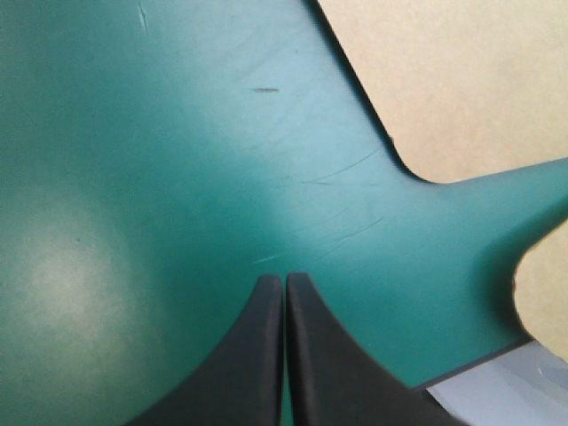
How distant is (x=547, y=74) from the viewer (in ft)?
0.55

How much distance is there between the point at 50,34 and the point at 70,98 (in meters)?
0.02

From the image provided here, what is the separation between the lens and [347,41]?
163 mm

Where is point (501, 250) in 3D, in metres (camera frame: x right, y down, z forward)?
(0.086, 0.023, 0.172)

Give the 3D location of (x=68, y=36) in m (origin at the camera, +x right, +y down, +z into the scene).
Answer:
(-0.075, -0.055, 0.156)

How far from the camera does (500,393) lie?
174 millimetres

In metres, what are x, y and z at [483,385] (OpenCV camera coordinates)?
(0.079, 0.076, 0.173)

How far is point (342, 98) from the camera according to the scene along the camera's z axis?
0.17m

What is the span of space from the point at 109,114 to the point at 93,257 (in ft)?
0.17

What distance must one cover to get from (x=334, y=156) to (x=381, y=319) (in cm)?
6.5

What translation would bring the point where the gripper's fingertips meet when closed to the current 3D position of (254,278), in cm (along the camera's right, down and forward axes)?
(-1.1, 0.1, 4.5)

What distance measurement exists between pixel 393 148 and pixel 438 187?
0.076ft

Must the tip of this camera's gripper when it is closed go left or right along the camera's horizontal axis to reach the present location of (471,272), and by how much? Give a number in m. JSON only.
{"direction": "right", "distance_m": 0.073}

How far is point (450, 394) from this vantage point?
0.564 ft

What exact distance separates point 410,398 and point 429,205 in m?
0.12

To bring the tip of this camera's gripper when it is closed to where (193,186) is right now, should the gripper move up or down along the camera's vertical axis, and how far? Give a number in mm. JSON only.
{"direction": "up", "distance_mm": 33}

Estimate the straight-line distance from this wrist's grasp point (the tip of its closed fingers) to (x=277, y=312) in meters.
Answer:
0.03

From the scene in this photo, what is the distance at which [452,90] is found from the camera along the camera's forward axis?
16.7cm

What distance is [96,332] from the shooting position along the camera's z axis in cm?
16.1

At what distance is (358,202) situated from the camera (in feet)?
0.55

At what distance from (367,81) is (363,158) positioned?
29 mm

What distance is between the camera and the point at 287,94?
0.537 ft
